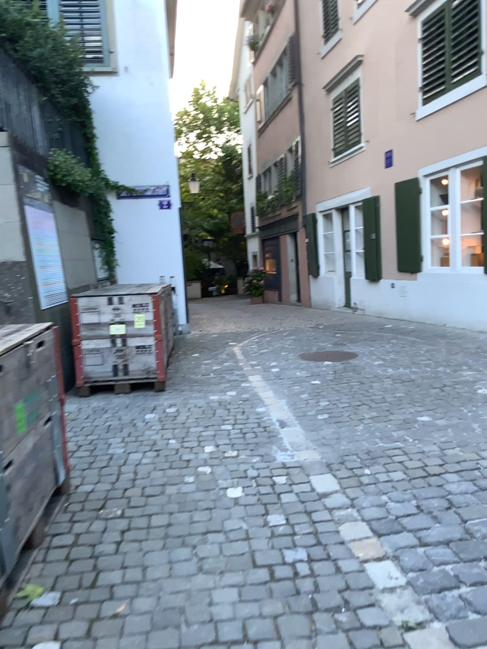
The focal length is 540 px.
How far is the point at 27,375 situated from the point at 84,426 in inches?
71.7

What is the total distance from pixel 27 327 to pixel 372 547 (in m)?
1.87

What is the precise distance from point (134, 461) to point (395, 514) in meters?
1.63

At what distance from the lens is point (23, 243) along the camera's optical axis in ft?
15.2

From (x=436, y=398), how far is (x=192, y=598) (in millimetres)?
2885

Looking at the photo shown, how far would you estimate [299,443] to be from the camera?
11.8 feet

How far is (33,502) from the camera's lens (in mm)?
2453

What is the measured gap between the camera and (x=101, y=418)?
14.2 feet

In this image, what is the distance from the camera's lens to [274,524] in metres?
2.53

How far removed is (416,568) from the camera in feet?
7.01

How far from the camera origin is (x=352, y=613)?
191 cm

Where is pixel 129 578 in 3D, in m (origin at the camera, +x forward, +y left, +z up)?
(2.18, 0.46, -1.06)

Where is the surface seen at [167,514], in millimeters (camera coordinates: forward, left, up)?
(2684, 375, -986)

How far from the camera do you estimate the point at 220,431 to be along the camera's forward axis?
3887 mm

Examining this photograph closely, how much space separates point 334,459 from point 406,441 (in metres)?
0.52

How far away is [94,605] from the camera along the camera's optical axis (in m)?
2.02

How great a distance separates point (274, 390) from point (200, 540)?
8.57ft

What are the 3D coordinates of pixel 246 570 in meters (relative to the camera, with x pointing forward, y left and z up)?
(2.19, -0.01, -1.03)
